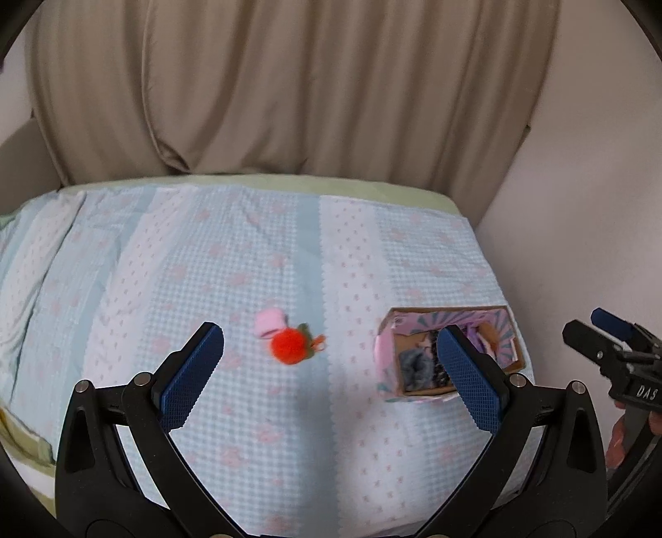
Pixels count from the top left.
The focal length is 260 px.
The distance from the orange pompom toy at pixel (x=290, y=347) to the pink roll at pixel (x=270, y=323) is 4 inches.
From the camera's viewpoint, the farther of the surface at (x=369, y=297) and the pink roll at pixel (x=270, y=323) is the surface at (x=369, y=297).
The orange pompom toy at pixel (x=290, y=347) lies at roughly 21 inches from the camera.
